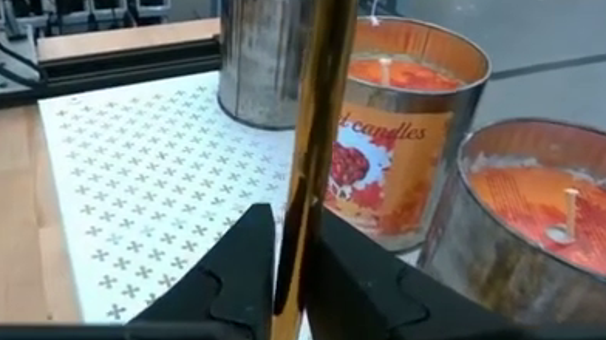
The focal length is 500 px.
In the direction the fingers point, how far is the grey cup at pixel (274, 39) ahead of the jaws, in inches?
7.3 inches.
